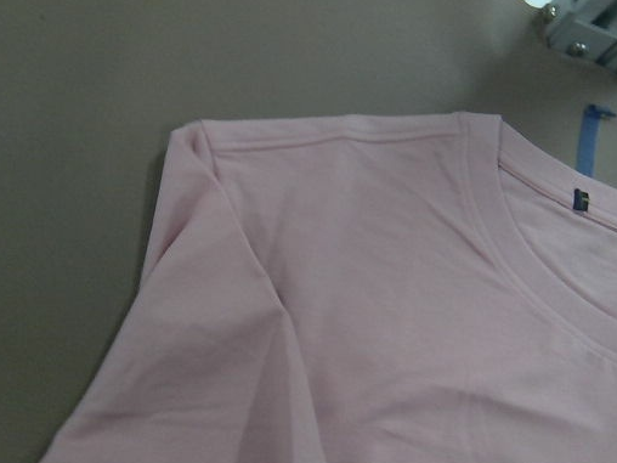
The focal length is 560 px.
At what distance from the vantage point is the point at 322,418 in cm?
22.0

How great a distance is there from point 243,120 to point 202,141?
2.2 centimetres

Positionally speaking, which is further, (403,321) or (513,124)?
(513,124)

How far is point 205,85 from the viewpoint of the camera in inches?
10.42

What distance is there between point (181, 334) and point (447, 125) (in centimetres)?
16.8

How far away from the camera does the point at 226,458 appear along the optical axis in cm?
20.7

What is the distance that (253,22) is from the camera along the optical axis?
28.5cm

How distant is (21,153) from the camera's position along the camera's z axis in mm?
232

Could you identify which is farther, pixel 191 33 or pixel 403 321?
pixel 191 33

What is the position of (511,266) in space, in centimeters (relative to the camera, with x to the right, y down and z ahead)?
(9.6, 1.7, 26.7)

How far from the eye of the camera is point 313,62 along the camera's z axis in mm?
285

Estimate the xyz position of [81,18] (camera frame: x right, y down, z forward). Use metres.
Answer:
(-0.105, -0.098, 0.263)

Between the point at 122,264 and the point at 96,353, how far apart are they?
0.036 m

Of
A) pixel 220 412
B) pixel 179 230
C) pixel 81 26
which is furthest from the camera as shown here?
pixel 81 26

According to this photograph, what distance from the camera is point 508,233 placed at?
27.4 centimetres

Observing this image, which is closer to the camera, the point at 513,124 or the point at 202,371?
the point at 202,371

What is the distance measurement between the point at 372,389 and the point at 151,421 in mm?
87

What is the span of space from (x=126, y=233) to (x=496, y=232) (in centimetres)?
16.9

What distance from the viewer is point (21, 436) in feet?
0.636

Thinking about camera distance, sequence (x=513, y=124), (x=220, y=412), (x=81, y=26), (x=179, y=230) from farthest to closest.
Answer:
(x=513, y=124) > (x=81, y=26) > (x=179, y=230) > (x=220, y=412)

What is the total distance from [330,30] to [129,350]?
0.188 meters

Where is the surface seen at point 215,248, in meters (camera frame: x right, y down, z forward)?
(-0.038, 0.007, 0.232)

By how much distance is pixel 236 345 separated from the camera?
22.0 centimetres
